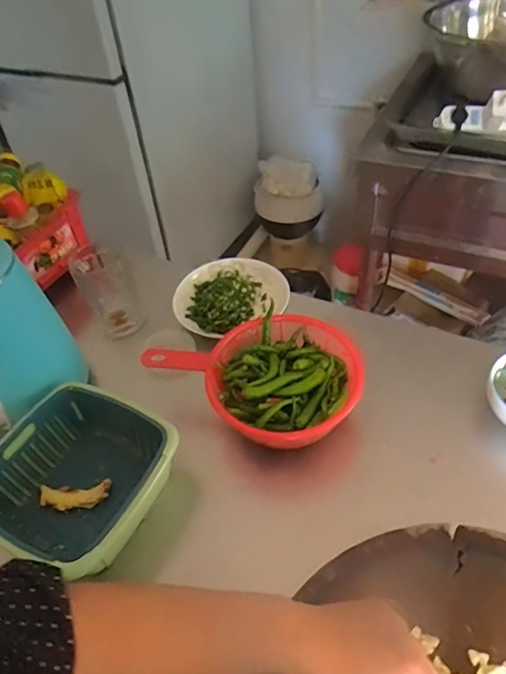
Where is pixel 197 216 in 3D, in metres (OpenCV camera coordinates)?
(-0.200, -0.433, 1.756)

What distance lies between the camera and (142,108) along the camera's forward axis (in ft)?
4.381

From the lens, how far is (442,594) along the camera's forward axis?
1.500 ft

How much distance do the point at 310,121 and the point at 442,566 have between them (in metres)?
1.645

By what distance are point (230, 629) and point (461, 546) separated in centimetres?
26.9

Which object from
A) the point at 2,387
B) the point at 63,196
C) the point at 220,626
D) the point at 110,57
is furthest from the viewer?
the point at 110,57

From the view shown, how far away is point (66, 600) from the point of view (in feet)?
0.967

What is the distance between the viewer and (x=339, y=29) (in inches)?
60.72

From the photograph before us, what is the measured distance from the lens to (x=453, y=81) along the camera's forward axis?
117.8 cm

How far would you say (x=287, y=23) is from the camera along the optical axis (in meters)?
1.557

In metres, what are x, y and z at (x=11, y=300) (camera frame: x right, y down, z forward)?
(-0.291, -0.043, 0.588)

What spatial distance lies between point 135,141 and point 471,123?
860 millimetres

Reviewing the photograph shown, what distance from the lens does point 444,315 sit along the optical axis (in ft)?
4.737

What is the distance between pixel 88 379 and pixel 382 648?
0.652m

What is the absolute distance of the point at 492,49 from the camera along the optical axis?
42.16 inches

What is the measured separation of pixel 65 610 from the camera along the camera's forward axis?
0.292 m

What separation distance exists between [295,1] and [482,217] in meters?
0.914

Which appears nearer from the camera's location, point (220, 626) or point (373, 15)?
point (220, 626)

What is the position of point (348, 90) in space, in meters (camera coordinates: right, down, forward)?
(0.327, -0.845, 1.673)

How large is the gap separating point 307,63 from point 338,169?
1.296 feet

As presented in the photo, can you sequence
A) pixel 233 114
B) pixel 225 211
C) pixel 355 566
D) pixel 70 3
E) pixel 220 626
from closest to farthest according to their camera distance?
pixel 220 626 < pixel 355 566 < pixel 70 3 < pixel 233 114 < pixel 225 211

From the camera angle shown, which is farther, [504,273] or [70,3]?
[504,273]

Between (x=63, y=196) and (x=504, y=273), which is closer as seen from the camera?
(x=63, y=196)
